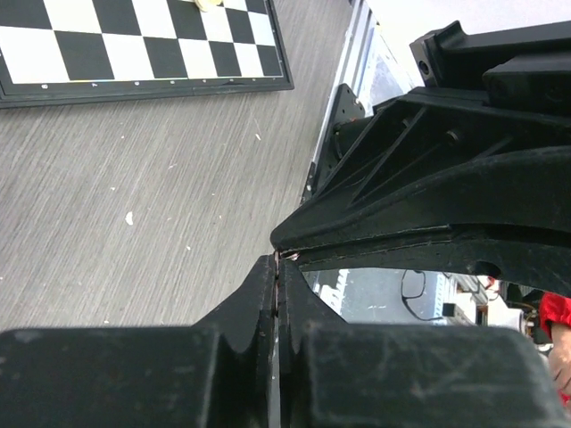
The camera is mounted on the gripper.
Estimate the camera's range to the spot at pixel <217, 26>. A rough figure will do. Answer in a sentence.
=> That's 15 inches.
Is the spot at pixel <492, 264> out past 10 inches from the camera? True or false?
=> false
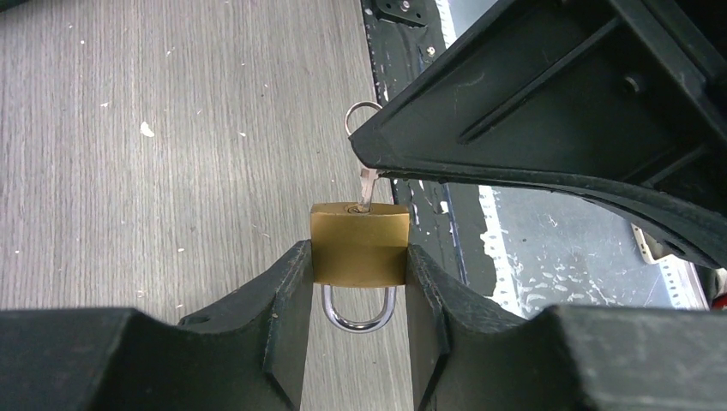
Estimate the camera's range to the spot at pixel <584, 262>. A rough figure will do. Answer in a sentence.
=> That's 18 inches.
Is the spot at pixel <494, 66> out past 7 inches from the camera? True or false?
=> false
